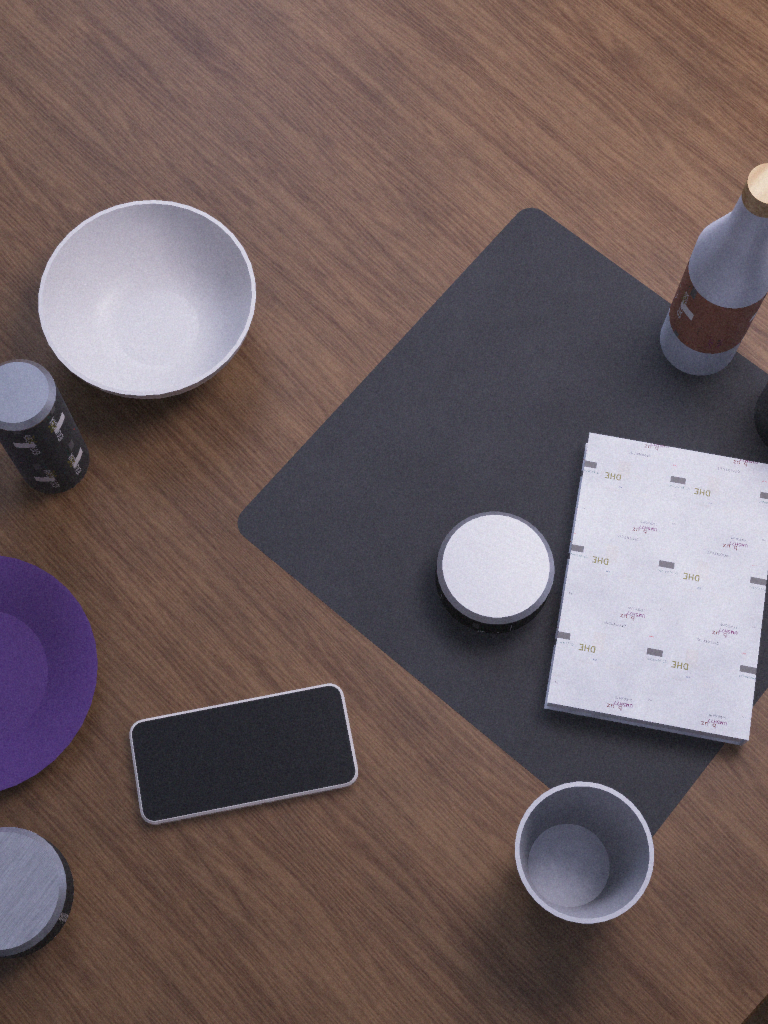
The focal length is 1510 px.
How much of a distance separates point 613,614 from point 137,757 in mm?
354

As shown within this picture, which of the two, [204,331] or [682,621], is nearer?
[682,621]

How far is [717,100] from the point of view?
4.104 feet

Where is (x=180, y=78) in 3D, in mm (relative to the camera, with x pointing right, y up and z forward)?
(-170, 362, 1256)

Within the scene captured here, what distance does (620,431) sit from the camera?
3.783 feet

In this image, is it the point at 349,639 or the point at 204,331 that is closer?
the point at 349,639

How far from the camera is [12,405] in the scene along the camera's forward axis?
3.325 ft

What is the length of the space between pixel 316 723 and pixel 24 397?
0.305 metres

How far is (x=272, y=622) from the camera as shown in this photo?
3.620 ft

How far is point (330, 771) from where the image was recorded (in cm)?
106.0

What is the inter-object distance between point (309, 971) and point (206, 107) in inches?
27.23

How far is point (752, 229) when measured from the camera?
987 millimetres

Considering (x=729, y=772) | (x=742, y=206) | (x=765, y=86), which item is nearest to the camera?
(x=742, y=206)

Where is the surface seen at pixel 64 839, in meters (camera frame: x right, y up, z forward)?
(-0.223, -0.229, 1.052)

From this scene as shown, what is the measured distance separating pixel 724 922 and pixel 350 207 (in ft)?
2.024

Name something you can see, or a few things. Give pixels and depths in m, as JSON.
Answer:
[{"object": "can", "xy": [39, 429], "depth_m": 1.022}]

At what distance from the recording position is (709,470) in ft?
3.673

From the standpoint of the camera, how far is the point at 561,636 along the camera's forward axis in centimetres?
107.8
